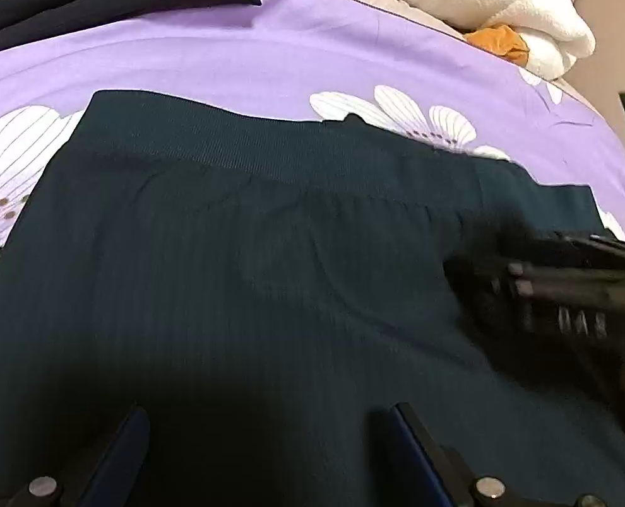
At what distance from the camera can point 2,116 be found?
0.167 metres

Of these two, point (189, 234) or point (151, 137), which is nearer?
point (189, 234)

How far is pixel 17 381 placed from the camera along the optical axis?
8.7cm

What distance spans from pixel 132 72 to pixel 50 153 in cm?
10.2

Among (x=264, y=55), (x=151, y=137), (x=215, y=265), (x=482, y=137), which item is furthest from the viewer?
(x=482, y=137)

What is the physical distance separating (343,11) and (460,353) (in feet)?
1.190

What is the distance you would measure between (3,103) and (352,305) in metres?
0.239

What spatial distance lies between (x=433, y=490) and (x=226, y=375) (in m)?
0.069

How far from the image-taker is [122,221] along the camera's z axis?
13.1 centimetres

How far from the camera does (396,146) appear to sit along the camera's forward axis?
0.215 meters

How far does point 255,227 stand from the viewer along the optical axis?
0.484 ft

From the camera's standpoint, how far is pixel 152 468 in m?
0.089

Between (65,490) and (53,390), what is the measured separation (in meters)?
0.044

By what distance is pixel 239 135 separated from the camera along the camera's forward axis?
6.99 inches

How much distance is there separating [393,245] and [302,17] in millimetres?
295

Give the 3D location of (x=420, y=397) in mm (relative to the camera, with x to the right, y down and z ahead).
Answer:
(39, 49, 125)

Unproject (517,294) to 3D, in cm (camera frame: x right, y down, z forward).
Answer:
(8.8, 1.4, 14.9)

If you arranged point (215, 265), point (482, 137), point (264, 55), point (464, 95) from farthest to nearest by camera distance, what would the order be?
point (464, 95), point (482, 137), point (264, 55), point (215, 265)

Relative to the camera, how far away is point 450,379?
0.438ft

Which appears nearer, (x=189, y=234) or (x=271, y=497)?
(x=271, y=497)

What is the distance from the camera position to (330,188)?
174 millimetres

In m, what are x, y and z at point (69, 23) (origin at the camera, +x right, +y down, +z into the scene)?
(-0.193, -0.205, 0.237)
